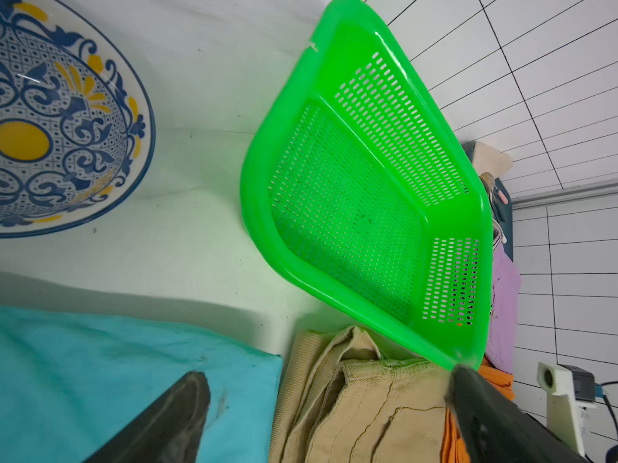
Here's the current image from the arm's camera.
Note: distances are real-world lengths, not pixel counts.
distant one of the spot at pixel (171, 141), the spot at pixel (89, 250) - the spot at pixel (171, 141)
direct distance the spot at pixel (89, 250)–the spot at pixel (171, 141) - 3.9in
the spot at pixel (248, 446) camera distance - 7.4in
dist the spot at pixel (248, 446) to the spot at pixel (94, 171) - 8.3in
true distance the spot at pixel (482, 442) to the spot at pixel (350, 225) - 11.1in
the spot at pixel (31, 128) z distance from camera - 6.6in
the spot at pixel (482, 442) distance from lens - 3.1in
